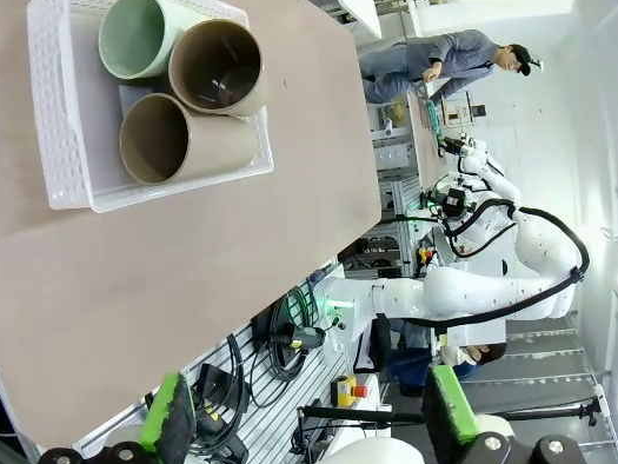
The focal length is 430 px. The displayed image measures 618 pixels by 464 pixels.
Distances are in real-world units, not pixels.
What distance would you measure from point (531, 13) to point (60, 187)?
180.07 inches

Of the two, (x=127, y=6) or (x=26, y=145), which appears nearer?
(x=26, y=145)

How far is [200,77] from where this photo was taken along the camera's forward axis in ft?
1.328

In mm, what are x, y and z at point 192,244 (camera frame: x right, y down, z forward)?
(-136, 14, 486)

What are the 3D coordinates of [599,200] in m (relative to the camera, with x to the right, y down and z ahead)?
(3.184, -0.370, 3.910)

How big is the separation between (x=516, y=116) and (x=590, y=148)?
0.956 meters

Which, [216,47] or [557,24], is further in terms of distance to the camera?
[557,24]

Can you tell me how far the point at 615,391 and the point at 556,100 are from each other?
329.8 cm

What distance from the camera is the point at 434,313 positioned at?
107.3cm

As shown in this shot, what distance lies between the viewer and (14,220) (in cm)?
28.3

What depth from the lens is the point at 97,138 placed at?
366 millimetres

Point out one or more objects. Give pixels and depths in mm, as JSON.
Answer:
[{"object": "basket", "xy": [61, 101], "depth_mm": 280}, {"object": "mint green cup", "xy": [137, 37], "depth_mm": 383}]

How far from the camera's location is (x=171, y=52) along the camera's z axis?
35.2cm

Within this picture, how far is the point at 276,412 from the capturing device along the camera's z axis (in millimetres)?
885

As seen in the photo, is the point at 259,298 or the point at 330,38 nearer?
the point at 259,298

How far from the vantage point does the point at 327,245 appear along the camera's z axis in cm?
86.1

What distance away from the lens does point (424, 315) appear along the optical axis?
109.9 cm

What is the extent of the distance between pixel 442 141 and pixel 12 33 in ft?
9.132
